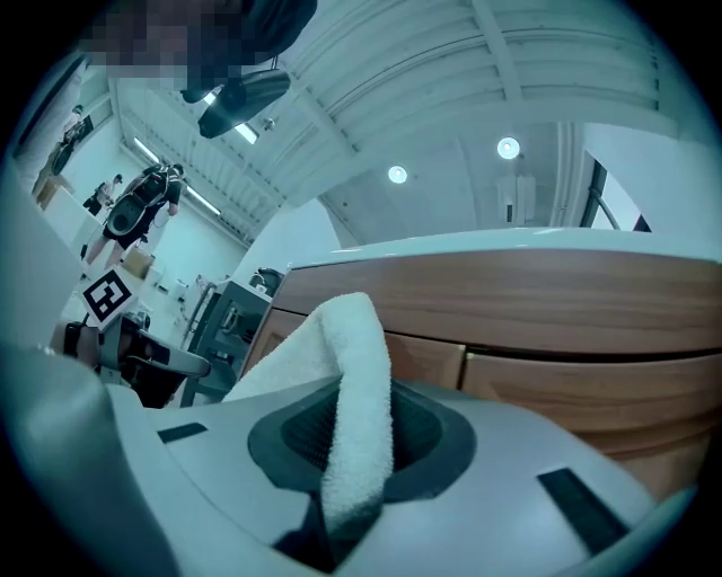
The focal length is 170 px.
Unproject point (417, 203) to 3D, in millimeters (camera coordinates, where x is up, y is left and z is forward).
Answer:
(3106, -1957, 5713)

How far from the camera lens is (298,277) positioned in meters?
0.258

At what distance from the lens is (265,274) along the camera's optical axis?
2324 mm

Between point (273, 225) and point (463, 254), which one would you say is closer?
point (463, 254)

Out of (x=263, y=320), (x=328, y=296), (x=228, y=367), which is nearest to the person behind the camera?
(x=328, y=296)

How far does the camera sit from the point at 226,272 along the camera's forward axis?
15.491 ft

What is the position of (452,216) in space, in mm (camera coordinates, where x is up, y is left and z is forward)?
(2646, -3289, 5646)

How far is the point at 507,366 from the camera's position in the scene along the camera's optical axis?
0.073m

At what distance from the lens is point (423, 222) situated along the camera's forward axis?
6.374m

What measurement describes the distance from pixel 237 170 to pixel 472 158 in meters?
5.780

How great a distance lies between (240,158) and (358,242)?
667.3 cm

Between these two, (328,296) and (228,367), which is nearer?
(328,296)

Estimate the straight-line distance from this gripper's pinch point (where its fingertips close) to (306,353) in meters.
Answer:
0.035

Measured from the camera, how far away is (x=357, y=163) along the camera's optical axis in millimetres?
1983

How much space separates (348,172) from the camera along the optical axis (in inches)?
83.65

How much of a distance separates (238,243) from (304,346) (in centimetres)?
670.4

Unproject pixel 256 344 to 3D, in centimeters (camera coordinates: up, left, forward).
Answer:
(-9.0, 17.2, 23.6)

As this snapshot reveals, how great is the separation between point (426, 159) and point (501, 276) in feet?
19.210

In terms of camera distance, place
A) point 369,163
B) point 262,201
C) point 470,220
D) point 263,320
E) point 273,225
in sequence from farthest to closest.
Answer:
point 470,220, point 262,201, point 273,225, point 369,163, point 263,320

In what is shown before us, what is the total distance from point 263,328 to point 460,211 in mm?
6840

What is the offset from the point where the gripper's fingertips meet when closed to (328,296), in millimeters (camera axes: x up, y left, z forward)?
(42, 34, 84)

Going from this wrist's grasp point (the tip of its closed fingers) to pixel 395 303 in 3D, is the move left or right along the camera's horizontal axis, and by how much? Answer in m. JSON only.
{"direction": "right", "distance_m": 0.032}

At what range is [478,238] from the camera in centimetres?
12.5

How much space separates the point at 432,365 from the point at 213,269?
6572mm

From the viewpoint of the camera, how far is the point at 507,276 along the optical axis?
9.7cm

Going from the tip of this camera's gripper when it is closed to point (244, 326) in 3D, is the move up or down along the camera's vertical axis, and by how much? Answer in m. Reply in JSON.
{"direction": "down", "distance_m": 0.252}

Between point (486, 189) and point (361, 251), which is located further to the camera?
point (486, 189)
